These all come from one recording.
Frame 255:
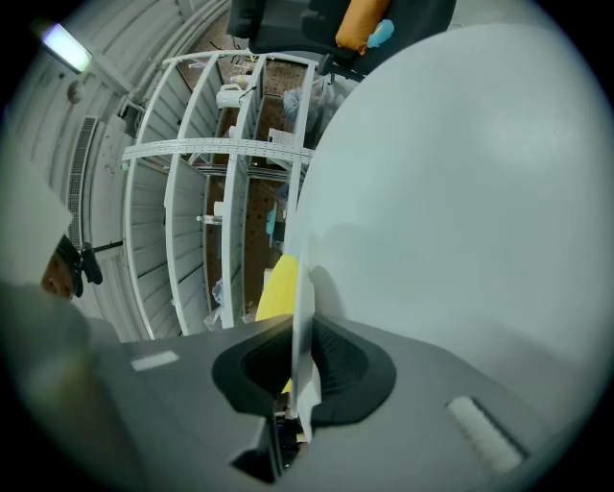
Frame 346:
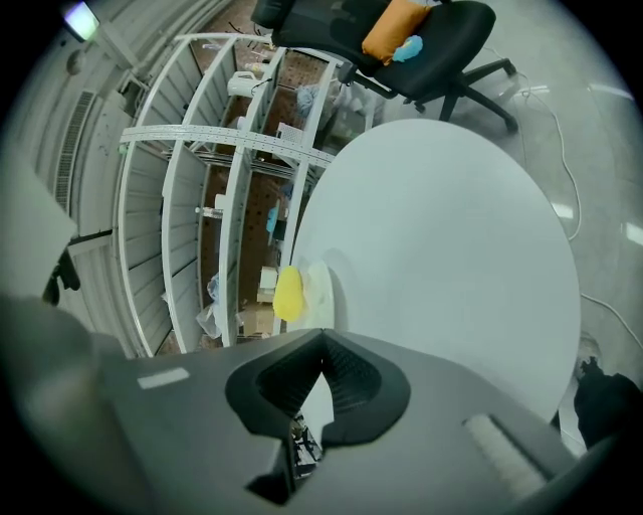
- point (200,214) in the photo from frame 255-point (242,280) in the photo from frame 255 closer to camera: Point (200,214) in the photo from frame 255
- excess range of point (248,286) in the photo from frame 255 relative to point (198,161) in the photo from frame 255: 0.45m
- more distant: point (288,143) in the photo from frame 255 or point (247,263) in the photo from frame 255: Point (247,263) in the photo from frame 255
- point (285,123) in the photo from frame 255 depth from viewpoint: 1.33m
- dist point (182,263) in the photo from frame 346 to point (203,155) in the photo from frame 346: 0.97m
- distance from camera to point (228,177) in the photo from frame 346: 1.23m
